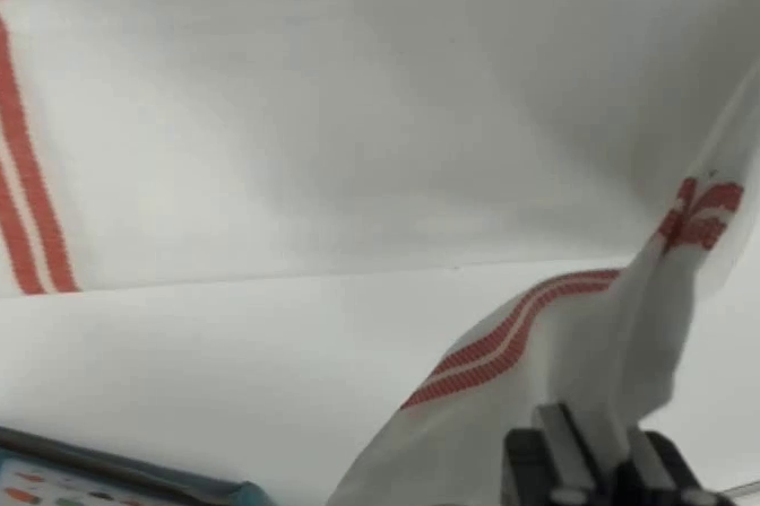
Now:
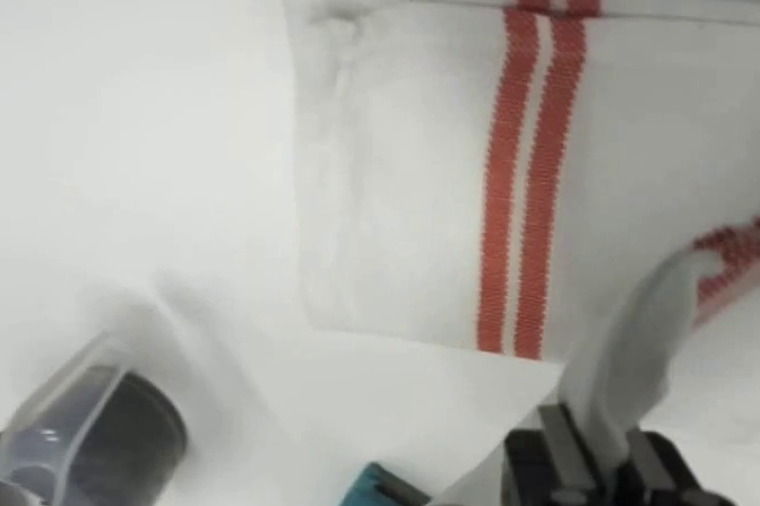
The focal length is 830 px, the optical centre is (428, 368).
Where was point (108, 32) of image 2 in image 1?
out of view
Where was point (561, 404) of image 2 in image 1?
on the gripper
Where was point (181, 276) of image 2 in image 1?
out of view
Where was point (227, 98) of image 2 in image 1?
out of view
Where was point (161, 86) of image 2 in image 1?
out of view
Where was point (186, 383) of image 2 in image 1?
out of view
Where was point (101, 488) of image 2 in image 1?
out of view
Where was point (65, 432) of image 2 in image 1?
out of view
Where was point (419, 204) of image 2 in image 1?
out of view
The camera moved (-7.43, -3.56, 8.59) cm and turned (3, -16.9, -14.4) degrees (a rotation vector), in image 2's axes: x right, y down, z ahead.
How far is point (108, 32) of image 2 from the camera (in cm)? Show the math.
In image 1: out of view, so can't triangulate
Depth: about 29.4 cm
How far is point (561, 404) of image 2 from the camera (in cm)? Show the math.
In image 1: it moves with the camera, so can't triangulate
Depth: about 16.7 cm
